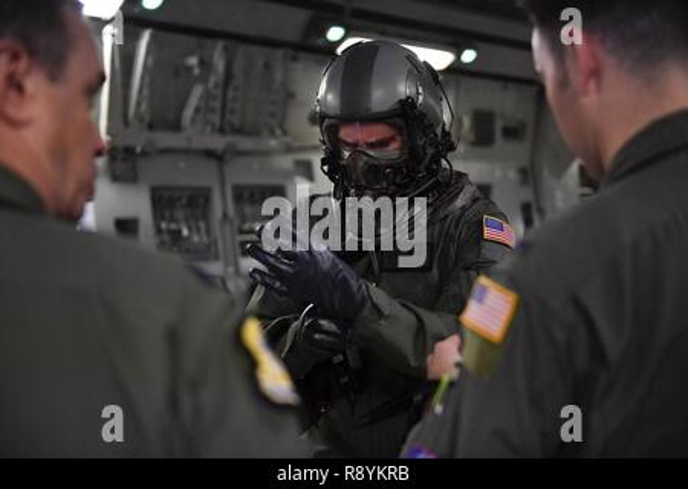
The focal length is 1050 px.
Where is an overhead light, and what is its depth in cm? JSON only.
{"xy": [419, 51], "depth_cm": 410.5}
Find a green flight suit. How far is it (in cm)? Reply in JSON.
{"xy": [393, 329], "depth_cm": 195.1}
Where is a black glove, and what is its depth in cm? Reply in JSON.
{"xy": [312, 280], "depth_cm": 196.2}
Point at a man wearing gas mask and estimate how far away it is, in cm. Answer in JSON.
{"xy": [369, 289], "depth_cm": 198.1}
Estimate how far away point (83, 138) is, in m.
1.35
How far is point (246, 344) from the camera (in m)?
1.33
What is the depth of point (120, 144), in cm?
346.9
